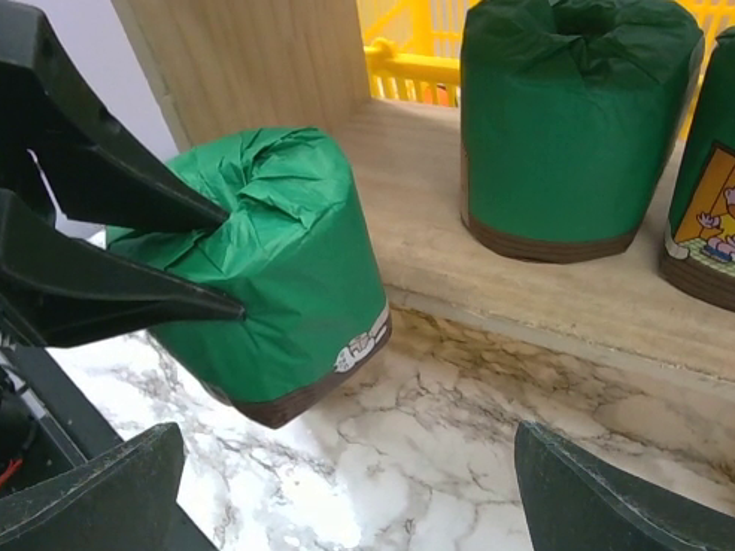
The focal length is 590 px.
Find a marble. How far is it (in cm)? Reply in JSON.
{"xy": [370, 517], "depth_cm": 49.4}
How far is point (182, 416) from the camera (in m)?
0.592
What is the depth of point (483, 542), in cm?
46.5
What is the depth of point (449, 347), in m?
0.592
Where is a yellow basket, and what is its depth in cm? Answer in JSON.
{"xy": [413, 36], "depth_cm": 76.8}
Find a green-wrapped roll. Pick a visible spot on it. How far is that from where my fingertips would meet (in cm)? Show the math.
Where the fingertips would meet: at (345, 438), depth ~ 14.9 cm
Green-wrapped roll: at (576, 85), depth ~ 25.6 cm
Forward = object depth - fingertip depth = 25.6 - 14.9 = 10.7 cm
Right of the fingertips ~ 9.7 cm
Down from the fingertips ~ -14.1 cm
Straight-line distance = sqrt(forward**2 + right**2 + down**2) = sqrt(10.7**2 + 9.7**2 + (-14.1)**2) = 20.2 cm
